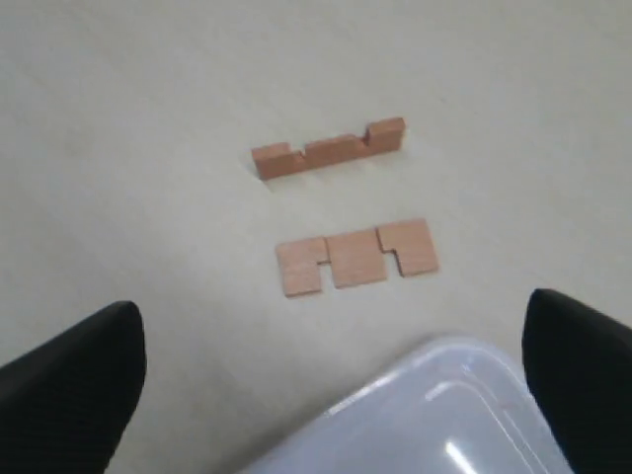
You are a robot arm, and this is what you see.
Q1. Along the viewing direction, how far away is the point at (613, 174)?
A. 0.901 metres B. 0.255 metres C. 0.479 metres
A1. B

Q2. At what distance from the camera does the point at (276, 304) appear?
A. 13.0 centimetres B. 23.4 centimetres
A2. B

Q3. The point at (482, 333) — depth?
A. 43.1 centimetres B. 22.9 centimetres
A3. B

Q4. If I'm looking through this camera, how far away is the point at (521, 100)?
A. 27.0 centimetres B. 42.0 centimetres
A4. A

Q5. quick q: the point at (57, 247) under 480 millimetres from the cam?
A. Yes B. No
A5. A

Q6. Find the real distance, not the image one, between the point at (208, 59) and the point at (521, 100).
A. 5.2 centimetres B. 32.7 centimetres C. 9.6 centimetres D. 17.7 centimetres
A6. D

